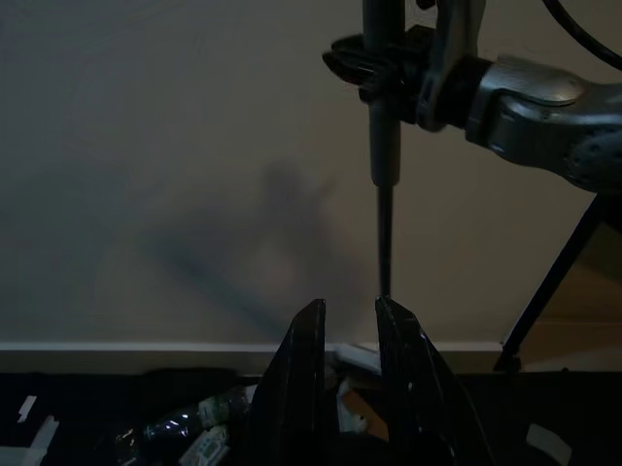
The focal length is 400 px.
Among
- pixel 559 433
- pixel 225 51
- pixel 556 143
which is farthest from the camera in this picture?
pixel 559 433

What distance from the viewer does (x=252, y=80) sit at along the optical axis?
1.475 feet

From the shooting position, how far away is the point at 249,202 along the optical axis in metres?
0.556

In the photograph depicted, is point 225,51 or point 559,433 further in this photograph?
point 559,433

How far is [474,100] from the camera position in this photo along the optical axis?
22.4 cm

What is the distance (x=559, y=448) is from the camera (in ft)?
2.481

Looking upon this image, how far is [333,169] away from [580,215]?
41.2cm

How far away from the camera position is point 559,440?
0.766 metres

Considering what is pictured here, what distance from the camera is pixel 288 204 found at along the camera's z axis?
22.09 inches

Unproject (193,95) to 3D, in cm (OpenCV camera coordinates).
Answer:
(-14.0, -15.8, 45.8)

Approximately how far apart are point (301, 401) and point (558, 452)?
919mm

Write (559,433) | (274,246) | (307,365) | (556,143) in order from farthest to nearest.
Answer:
1. (559,433)
2. (274,246)
3. (556,143)
4. (307,365)

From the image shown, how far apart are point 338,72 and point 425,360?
0.202 metres

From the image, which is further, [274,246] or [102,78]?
[274,246]

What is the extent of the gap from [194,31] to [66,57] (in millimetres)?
144

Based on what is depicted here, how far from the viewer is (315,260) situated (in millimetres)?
632

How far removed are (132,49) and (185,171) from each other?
0.509 feet

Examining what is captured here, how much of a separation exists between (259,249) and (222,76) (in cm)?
26.6

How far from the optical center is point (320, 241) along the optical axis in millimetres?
605

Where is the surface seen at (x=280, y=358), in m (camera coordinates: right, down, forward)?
(-0.008, 0.029, 0.088)

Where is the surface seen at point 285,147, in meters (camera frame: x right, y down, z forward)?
(-0.037, -0.108, 0.504)

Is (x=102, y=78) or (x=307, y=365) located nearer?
(x=307, y=365)

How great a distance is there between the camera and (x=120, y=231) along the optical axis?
22.81 inches
